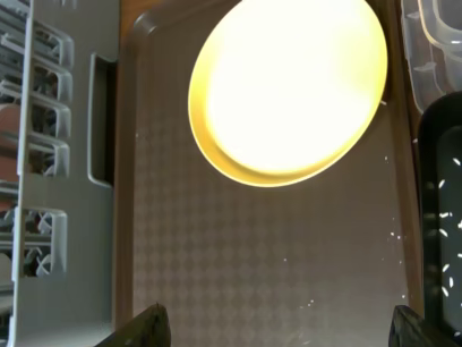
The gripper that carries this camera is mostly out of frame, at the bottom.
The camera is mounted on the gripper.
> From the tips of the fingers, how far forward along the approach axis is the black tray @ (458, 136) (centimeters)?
About 18.9cm, forward only.
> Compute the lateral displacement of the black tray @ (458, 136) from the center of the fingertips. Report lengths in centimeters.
About 13.1cm right, I think.
